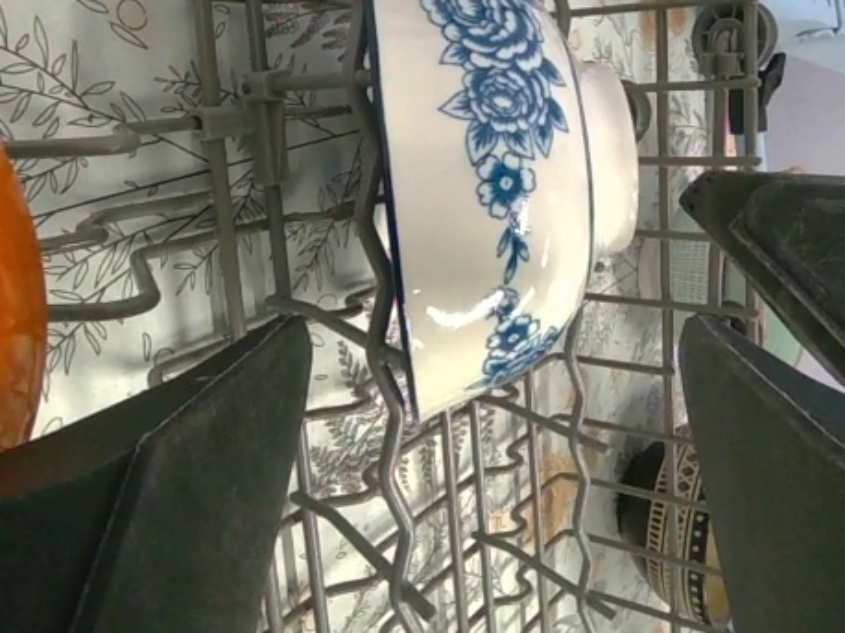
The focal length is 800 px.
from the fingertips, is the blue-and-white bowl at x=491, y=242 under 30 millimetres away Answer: yes
